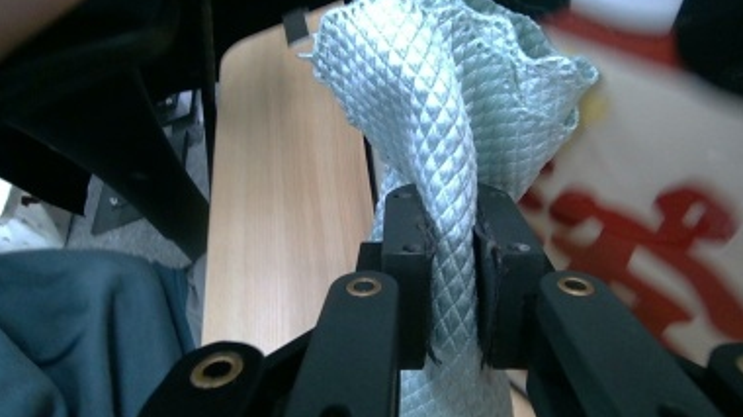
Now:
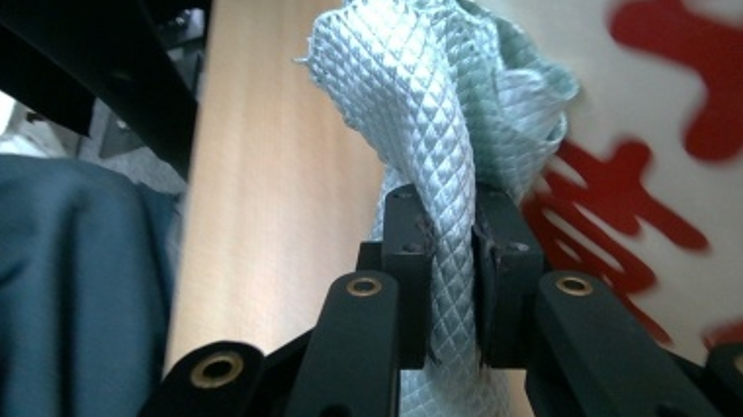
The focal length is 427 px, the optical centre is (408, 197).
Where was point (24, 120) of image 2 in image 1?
[19, 204]
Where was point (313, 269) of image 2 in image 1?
[298, 323]
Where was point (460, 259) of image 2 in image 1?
moved
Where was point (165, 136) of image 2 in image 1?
[171, 221]
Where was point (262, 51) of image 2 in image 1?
[253, 158]
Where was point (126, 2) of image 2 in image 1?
[144, 123]
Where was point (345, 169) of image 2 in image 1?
[318, 248]
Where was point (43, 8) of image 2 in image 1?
[83, 135]
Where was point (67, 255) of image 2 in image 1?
[111, 328]
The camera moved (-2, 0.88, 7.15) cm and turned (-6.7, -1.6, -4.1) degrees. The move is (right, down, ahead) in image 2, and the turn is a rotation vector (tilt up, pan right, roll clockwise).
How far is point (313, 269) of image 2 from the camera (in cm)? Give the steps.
In image 1: (298, 323)
Lens distortion: small
Corrected for the turn = (298, 323) rotated by (6.7, 1.6, 4.1) degrees = (307, 262)
Parallax in y = 262 − 269 = -7 px, too small to triangulate
Depth by eye ≈ 16.7 cm
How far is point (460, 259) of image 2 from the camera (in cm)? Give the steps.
In image 1: it moved, so can't triangulate
Depth by eye ≈ 8.4 cm
